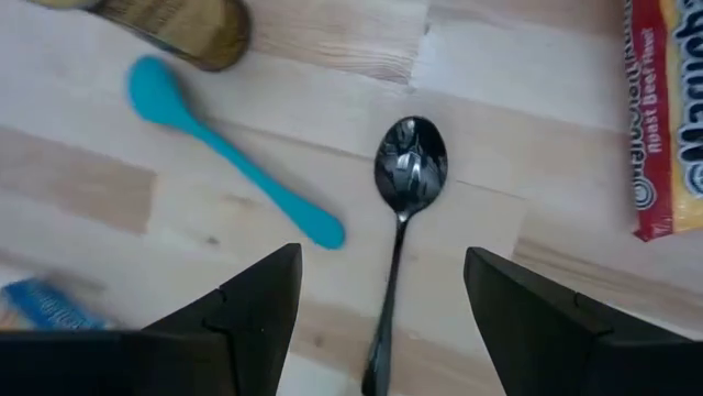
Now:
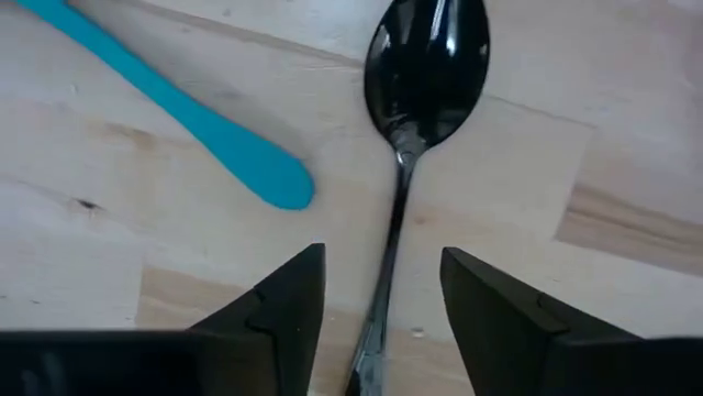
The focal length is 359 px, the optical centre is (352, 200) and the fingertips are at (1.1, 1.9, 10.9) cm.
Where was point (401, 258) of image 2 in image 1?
[400, 282]
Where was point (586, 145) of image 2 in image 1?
[524, 211]
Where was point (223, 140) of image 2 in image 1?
[291, 205]
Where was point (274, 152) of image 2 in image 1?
[320, 213]
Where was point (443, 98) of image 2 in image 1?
[421, 184]
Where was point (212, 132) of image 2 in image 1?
[286, 200]
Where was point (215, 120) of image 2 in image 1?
[288, 193]
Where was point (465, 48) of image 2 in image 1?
[430, 157]
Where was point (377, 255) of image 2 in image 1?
[385, 279]
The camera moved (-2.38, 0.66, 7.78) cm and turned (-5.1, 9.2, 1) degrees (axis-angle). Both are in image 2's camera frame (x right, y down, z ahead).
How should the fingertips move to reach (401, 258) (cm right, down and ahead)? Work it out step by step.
Same point in image 1: (400, 282)
Lens distortion: small
Without the rotation = (400, 282) rotated by (5.1, -9.2, -1) degrees = (343, 248)
Parallax in x = 343 - 401 = -58 px
Pixels from centre = 343 - 352 = -9 px
Depth = (focal length * move right - pixels from centre * move ahead) / parallax = (359 * (-2.38) - (-9) * 7.78) / (-58) = (-854.42 - (-70.02)) / (-58) = -784.4 / (-58) = 13.5 cm
Right of the camera = (x - centre x) * depth / focal length = (401 - 352) * 13.5 / 359 = 1.8 cm
Down from the camera = (y - centre y) * depth / focal length = (258 - 200) * 13.5 / 359 = 2.2 cm
From the fingertips = (right, down, depth) - fingertips = (1.8, 2.2, 13.5) - (1.1, 1.9, 10.9) = (0.7, 0.3, 2.6) cm
If I closed now, would that point be between the fingertips? no
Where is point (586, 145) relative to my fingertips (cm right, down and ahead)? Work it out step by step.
Same point in image 1: (524, 211)
Lens distortion: small
Without the rotation = (524, 211) rotated by (5.1, -9.2, -1) degrees = (458, 177)
Parallax in x = 458 - 586 = -128 px
Pixels from centre = 458 - 352 = 106 px
Depth = (focal length * move right - pixels from centre * move ahead) / parallax = (359 * (-2.38) - 106 * 7.78) / (-128) = (-854.42 - 824.68) / (-128) = -1679.1 / (-128) = 13.1 cm
Right of the camera = (x - centre x) * depth / focal length = (586 - 352) * 13.1 / 359 = 8.5 cm
Down from the camera = (y - centre y) * depth / focal length = (145 - 200) * 13.1 / 359 = -2.0 cm
From the fingertips = (right, down, depth) - fingertips = (8.5, -2.0, 13.1) - (1.1, 1.9, 10.9) = (7.4, -3.9, 2.2) cm
If I closed now, would that point be between the fingertips? no
